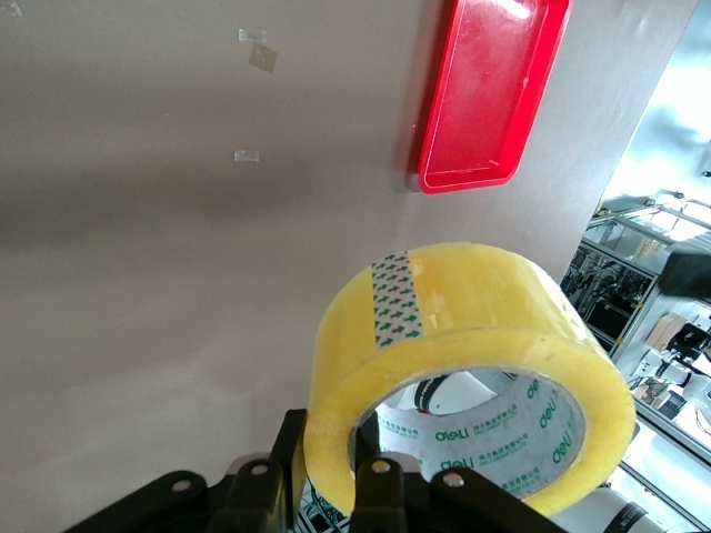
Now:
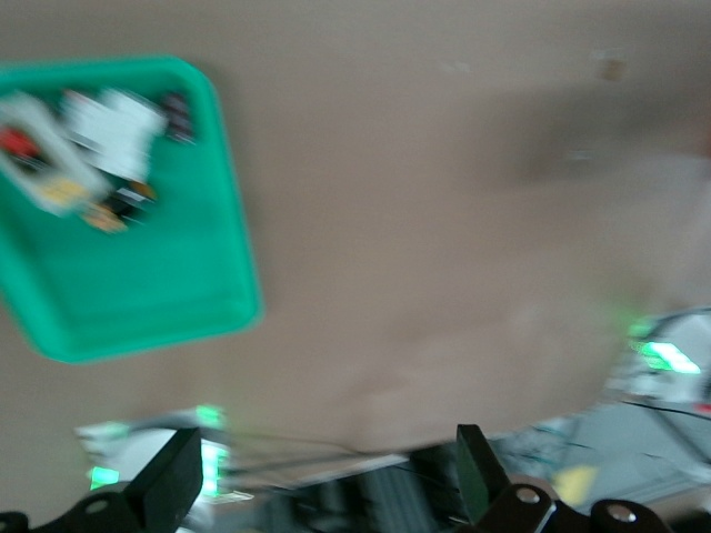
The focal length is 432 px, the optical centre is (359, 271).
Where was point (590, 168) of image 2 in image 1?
[261, 175]
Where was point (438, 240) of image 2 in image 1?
[54, 262]
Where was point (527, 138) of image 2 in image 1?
[162, 132]
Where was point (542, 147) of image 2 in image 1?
[188, 145]
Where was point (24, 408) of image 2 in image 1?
out of view
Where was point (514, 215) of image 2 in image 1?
[171, 229]
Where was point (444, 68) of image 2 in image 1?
out of view
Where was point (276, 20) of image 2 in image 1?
out of view
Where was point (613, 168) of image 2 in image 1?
[290, 177]
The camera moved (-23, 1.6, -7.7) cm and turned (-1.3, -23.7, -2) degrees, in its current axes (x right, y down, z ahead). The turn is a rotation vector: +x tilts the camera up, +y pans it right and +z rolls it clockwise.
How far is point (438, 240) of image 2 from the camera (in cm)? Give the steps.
In image 1: (54, 262)
Lens distortion: small
Corrected for the turn = (54, 262) rotated by (1.3, 23.7, 2) degrees = (271, 248)
Shift in x = 271 - 438 = -167 px
Pixels from centre = 271 - 359 = -88 px
Depth = (focal length * move right - pixels from centre * move ahead) / shift = (432 * (-23) - (-88) * (-7.7)) / (-167) = (-9936 - 677.6) / (-167) = -10613.6 / (-167) = 63.6 cm
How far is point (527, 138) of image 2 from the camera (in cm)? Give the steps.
In image 1: (162, 132)
Lens distortion: small
Corrected for the turn = (162, 132) rotated by (1.3, 23.7, 2) degrees = (357, 131)
Shift in x = 357 - 527 = -170 px
Pixels from centre = 357 - 359 = -2 px
Depth = (focal length * move right - pixels from centre * move ahead) / shift = (432 * (-23) - (-2) * (-7.7)) / (-170) = (-9936 - 15.4) / (-170) = -9951.4 / (-170) = 58.5 cm
